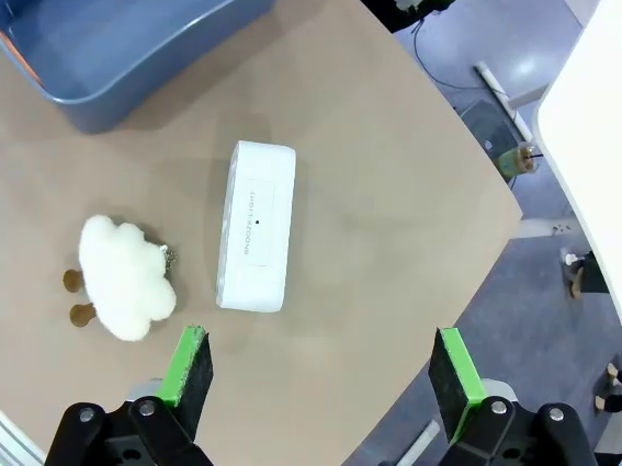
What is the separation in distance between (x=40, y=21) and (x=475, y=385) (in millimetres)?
397

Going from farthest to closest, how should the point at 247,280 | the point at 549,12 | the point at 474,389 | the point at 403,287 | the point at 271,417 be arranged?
1. the point at 549,12
2. the point at 403,287
3. the point at 271,417
4. the point at 247,280
5. the point at 474,389

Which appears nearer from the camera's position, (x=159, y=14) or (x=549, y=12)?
(x=159, y=14)

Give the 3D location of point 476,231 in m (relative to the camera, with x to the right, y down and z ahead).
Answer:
(0.170, -0.001, 0.384)

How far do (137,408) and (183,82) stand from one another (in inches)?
10.76

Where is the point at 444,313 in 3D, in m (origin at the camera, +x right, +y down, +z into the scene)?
(0.133, 0.079, 0.374)

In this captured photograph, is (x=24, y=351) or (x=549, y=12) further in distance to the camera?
(x=549, y=12)

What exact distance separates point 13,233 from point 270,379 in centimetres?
25.2

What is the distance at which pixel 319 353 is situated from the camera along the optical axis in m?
0.337

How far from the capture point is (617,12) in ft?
1.670

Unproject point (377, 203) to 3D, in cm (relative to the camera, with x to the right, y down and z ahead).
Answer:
(6.0, -2.6, 35.0)

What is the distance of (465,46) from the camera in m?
1.261

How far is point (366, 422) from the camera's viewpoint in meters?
0.353

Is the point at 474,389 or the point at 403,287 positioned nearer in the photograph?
the point at 474,389

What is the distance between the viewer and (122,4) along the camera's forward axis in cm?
27.5

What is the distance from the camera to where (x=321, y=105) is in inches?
13.15

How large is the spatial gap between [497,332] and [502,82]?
0.928 metres

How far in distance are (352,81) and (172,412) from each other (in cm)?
31.5

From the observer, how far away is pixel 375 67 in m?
0.348

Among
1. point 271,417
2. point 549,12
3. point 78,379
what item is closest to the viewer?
point 78,379

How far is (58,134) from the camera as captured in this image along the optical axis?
272 mm

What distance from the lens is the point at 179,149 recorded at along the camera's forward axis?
30.1 cm

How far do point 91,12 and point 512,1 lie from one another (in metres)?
1.691
